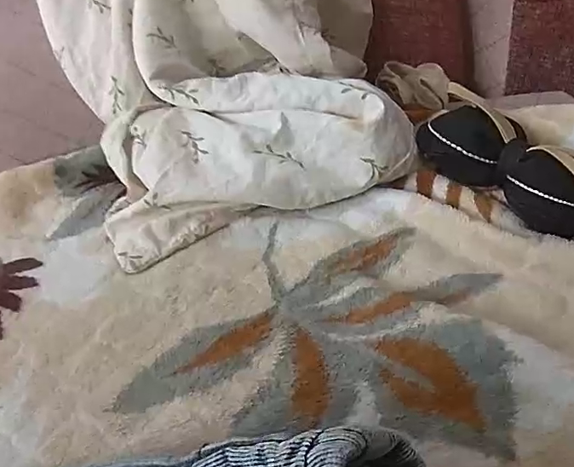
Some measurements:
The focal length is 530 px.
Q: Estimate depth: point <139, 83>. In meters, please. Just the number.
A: 0.322
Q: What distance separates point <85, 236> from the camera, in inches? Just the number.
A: 11.9
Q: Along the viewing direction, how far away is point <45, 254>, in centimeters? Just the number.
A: 29.4
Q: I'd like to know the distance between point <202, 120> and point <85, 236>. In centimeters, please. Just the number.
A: 9.8
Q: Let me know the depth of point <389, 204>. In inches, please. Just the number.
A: 10.8
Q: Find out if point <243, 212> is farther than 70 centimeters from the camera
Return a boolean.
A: False
